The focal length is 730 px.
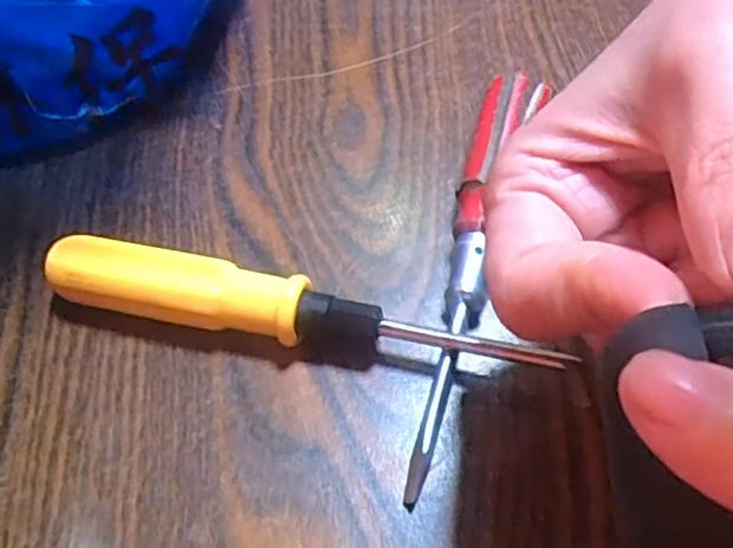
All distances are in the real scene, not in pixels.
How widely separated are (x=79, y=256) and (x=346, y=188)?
0.293ft

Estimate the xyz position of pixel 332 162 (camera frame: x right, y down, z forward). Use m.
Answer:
(-0.012, -0.040, 0.258)

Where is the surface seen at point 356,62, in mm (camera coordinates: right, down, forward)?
(-4, -84, 287)

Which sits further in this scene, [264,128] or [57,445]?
[264,128]

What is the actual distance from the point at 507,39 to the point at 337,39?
68 millimetres

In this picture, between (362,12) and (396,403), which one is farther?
(362,12)

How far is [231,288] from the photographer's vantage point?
0.683 ft

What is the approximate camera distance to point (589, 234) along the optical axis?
146mm

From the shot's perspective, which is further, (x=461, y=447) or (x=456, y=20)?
(x=456, y=20)

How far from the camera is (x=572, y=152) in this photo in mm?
147

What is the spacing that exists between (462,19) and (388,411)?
0.566ft

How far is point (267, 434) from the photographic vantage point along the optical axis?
0.204 metres

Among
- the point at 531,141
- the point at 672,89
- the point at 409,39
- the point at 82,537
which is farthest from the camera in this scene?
the point at 409,39

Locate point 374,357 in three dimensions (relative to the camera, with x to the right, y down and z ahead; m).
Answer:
(0.002, 0.025, 0.214)

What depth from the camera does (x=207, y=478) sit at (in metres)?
0.197

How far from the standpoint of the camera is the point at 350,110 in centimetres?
27.2

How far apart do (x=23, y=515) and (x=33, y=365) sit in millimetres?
45

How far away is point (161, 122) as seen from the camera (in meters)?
0.271

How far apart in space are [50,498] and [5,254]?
0.090 meters

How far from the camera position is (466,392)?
0.207m

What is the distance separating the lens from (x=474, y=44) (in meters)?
0.288

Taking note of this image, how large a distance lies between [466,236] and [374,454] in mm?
69

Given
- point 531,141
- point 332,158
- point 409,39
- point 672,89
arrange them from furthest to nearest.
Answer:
point 409,39
point 332,158
point 531,141
point 672,89
